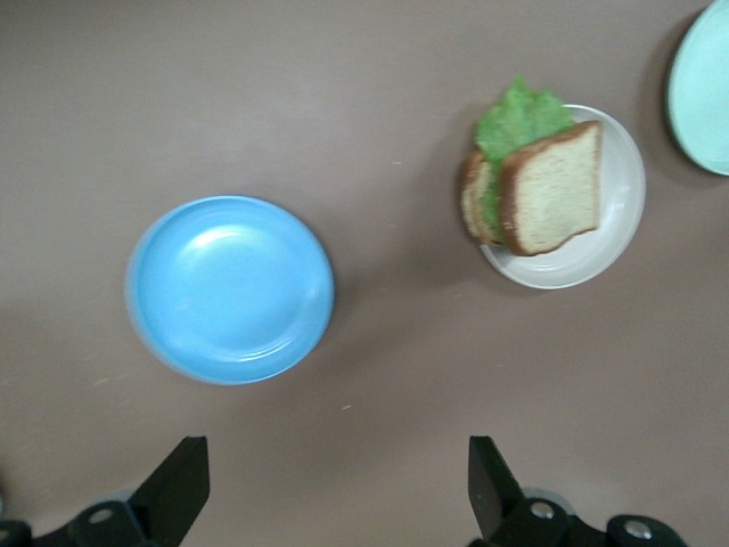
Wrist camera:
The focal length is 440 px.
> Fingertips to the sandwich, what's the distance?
32.8 cm
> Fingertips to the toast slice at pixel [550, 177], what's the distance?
35.2 cm
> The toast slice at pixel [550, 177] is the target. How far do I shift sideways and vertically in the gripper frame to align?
right: 18.4 cm and up: 13.6 cm
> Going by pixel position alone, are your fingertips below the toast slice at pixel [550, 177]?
yes
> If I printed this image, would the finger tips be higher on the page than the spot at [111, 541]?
yes
